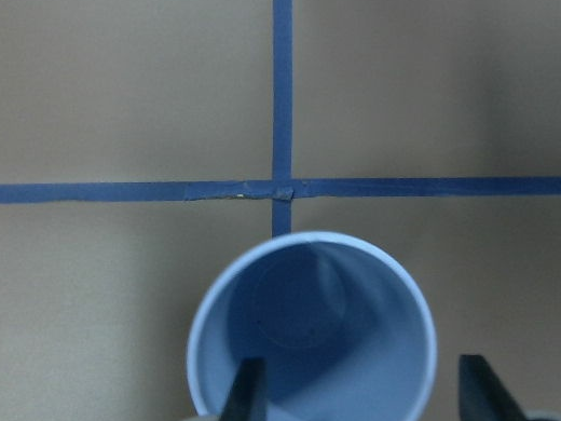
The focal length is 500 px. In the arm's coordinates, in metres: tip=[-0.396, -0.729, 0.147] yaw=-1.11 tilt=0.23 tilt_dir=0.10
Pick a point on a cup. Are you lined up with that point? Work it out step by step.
Cup: pixel (323, 304)
Spot straight below the gripper: (327, 323)
Error right in the image ~ -0.003 m
Error up in the image ~ 0.010 m
Image right, in the arm's axes = (cos(yaw), sin(yaw)) = (cos(-1.11), sin(-1.11)) = (0.445, -0.896)
Image up, in the arm's axes = (-sin(yaw), cos(yaw)) = (0.896, 0.445)
Move = error right * image right + error up * image up = -0.003 * (0.445, -0.896) + 0.010 * (0.896, 0.445) = (0.008, 0.007) m
New position = tip + move = (-0.396, -0.729) + (0.008, 0.007) = (-0.388, -0.722) m
Distance to move = sqrt(0.008**2 + 0.007**2) = 0.011 m
Lined up (within 0.02 m)? 0.011 < 0.02, so yes
